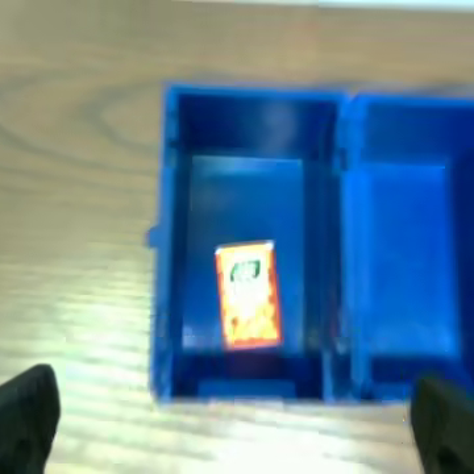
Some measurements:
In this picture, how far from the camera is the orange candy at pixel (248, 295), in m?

Maybe 0.263 meters.

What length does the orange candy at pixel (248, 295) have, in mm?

Approximately 64 millimeters.

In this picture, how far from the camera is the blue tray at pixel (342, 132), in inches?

About 8.9 inches.

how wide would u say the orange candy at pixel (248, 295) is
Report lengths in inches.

It's about 1.4 inches across.

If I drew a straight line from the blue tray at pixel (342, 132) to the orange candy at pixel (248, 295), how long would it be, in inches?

It comes to 4.3 inches.

